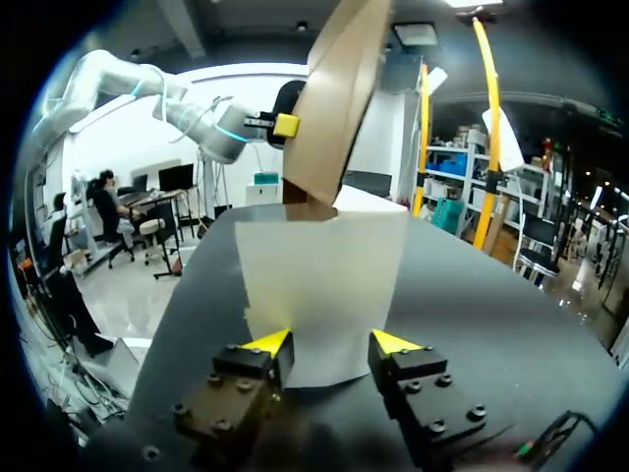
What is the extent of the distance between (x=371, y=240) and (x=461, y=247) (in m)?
0.515

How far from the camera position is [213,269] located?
290mm

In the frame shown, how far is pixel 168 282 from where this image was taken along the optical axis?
140.5 centimetres

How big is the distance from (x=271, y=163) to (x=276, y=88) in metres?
1.259

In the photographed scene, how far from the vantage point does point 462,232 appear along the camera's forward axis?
8.212 ft

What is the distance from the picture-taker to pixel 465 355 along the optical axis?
16.5cm

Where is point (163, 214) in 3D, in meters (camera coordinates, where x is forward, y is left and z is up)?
(1.881, 2.009, 0.459)

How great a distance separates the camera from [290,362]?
0.339ft

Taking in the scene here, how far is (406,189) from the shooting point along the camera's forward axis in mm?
3437

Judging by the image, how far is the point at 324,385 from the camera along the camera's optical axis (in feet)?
0.466

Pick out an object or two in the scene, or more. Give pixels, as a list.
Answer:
- brown cardboard box (336, 108)

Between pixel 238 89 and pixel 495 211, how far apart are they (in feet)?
12.631

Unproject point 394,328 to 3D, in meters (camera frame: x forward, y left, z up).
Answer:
(0.209, -0.073, -0.084)

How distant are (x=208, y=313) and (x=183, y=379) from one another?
9.3cm

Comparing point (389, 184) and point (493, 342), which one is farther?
point (389, 184)

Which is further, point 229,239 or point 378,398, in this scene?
point 229,239

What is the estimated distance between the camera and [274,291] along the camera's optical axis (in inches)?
4.06

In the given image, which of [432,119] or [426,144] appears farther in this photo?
[432,119]
